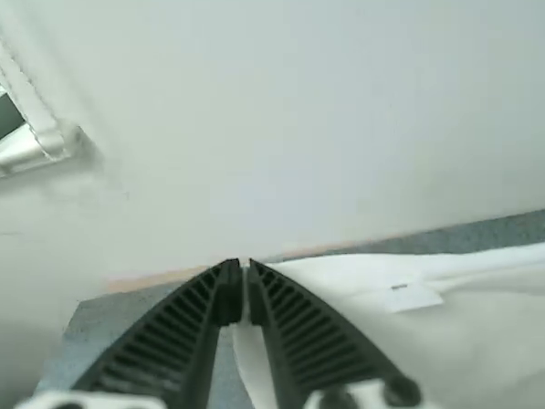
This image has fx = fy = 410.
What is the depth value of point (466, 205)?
Point (466, 205) sits about 58 cm away.

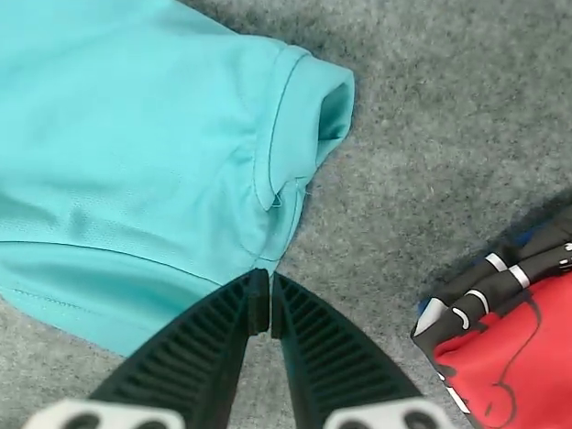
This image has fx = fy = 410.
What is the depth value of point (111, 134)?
Point (111, 134) sits about 18 cm away.

